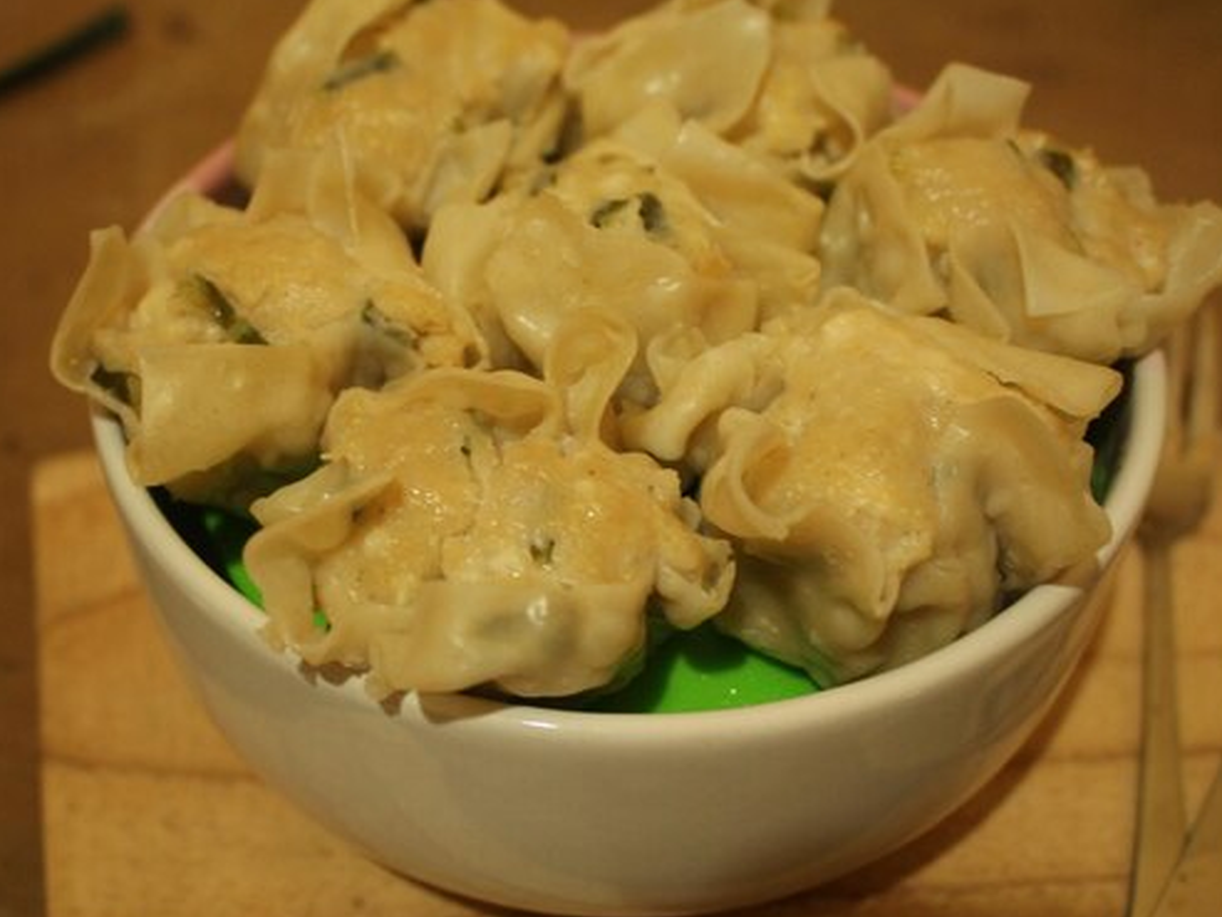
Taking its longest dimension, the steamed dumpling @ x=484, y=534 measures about 6.4 centimetres.
